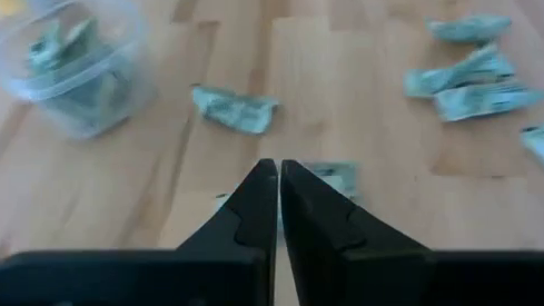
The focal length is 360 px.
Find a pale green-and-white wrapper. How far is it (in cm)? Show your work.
Position in the image: (485, 68)
Endpoints: (405, 92), (505, 59)
Size in pixels = sqrt((505 - 405)**2 + (92 - 59)**2) = 105 px
True size ~ 5.7 cm
Depth = focal length * true size / size in pixels = 360 * 5.7 / 105 = 19.5 cm
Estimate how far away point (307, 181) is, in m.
0.089
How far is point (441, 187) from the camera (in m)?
0.173
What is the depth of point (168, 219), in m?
0.181
